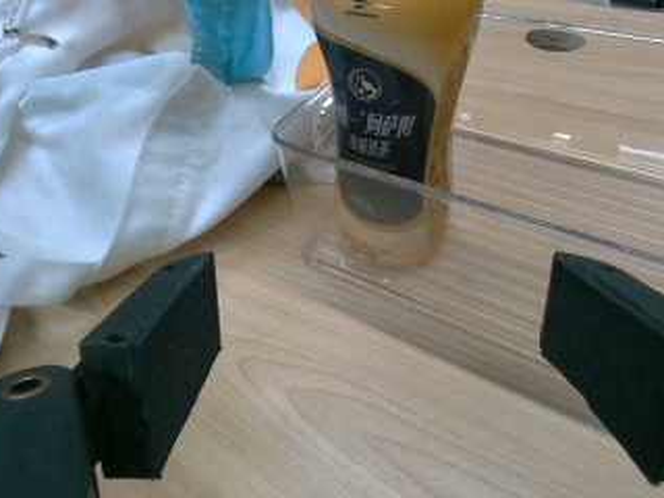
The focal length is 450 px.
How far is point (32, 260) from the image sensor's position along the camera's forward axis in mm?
209

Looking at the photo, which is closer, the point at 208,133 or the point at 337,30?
the point at 337,30

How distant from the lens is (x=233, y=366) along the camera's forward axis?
206 millimetres

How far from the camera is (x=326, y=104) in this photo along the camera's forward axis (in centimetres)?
21.8

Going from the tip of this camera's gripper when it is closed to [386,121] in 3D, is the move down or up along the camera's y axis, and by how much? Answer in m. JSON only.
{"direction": "up", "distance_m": 0.056}

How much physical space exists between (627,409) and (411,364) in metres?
0.128

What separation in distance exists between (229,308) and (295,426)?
72 mm

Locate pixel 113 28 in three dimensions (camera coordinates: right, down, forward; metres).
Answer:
(-0.176, -0.178, 0.364)

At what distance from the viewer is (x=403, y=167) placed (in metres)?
0.186

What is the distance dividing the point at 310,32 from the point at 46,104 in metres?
0.174

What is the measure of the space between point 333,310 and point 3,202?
0.232m

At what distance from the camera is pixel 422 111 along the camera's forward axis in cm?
17.1

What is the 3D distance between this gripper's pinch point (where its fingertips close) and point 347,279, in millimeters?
122

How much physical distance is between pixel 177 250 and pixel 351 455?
15.2cm

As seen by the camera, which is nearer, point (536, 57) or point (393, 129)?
point (393, 129)

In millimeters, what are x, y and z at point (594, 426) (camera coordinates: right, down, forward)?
(103, 70, 174)

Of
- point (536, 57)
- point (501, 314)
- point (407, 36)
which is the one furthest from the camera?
point (536, 57)

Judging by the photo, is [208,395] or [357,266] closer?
[208,395]

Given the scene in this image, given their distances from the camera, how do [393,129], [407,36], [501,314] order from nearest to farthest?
1. [407,36]
2. [393,129]
3. [501,314]

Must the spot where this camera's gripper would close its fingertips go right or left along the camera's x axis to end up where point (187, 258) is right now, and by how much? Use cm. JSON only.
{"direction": "left", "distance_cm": 4.1}

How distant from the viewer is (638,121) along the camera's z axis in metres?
0.301

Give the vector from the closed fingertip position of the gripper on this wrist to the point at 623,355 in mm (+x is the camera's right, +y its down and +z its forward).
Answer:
(38, 12, -38)

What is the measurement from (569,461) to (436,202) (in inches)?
4.30

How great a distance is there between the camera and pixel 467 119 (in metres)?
0.320

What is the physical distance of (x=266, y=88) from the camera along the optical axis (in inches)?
8.82

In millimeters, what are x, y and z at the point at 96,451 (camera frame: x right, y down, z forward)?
(-34, 29, 66)

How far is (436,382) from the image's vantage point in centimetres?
19.2
